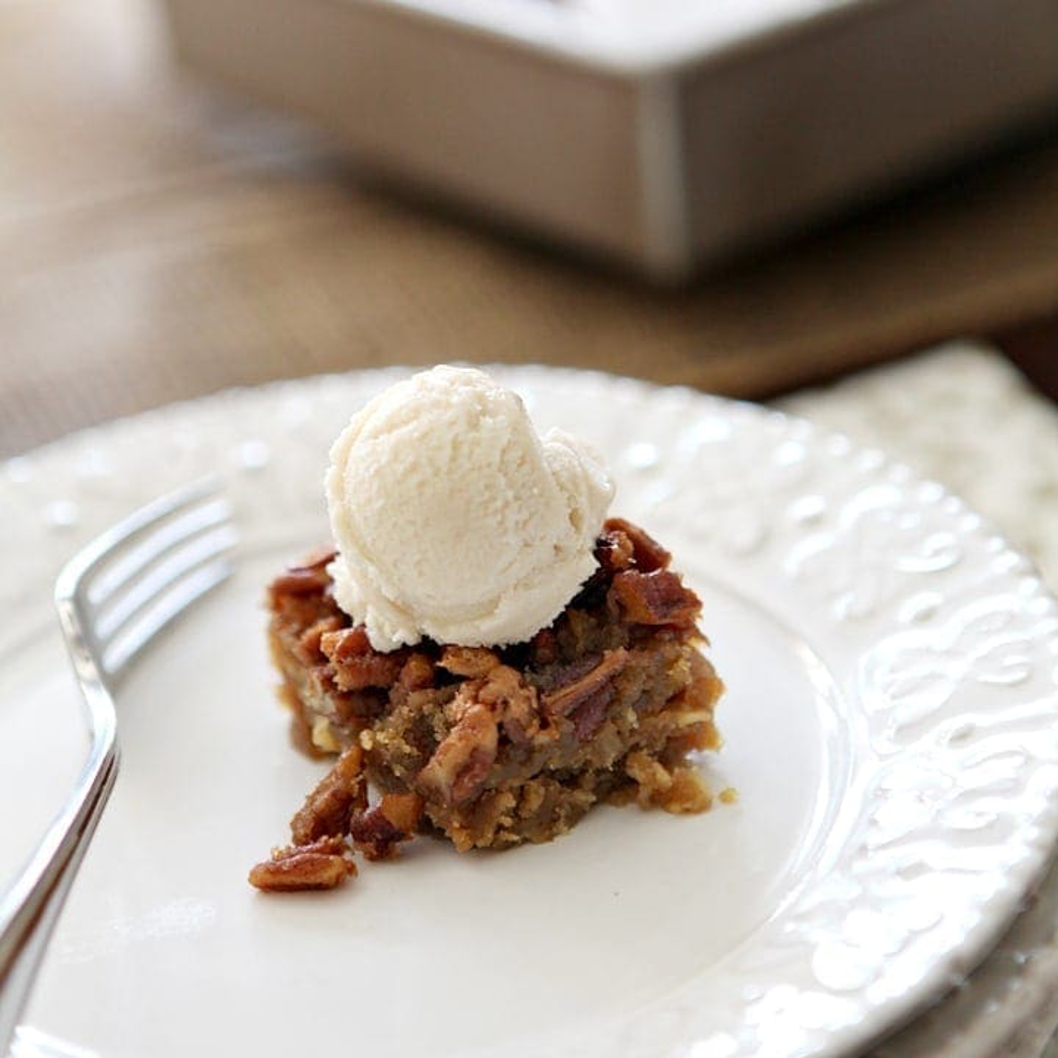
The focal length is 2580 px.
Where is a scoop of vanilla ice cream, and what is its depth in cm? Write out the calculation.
Location: (459, 513)
Opposite edges: (329, 469), (594, 563)
Apparent size = sqrt((594 - 329)^2 + (563 - 469)^2) = 281 px
True size: about 4.1 cm
Distance from the camera = focal length * true size / apparent size = 2580 * 4.1 / 281 = 37.6 cm
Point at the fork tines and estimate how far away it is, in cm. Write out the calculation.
Location: (149, 570)
Opposite edges: (85, 634), (224, 498)
Apparent size = sqrt((224 - 85)^2 + (634 - 498)^2) = 194 px
True size: about 3.3 cm
Distance from the camera = focal length * true size / apparent size = 2580 * 3.3 / 194 = 43.9 cm
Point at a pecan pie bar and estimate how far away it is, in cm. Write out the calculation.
Location: (494, 717)
Opposite edges: (318, 753), (714, 673)
Apparent size = sqrt((714 - 318)^2 + (753 - 673)^2) = 404 px
True size: about 6.0 cm
Distance from the camera = focal length * true size / apparent size = 2580 * 6.0 / 404 = 38.3 cm
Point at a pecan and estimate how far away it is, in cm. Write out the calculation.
Location: (301, 870)
Opposite edges: (250, 875), (354, 866)
Apparent size = sqrt((354 - 250)^2 + (875 - 866)^2) = 104 px
True size: about 1.5 cm
Distance from the camera = focal length * true size / apparent size = 2580 * 1.5 / 104 = 37.2 cm
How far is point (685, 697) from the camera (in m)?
0.386
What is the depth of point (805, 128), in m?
0.540
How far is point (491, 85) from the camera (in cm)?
55.4
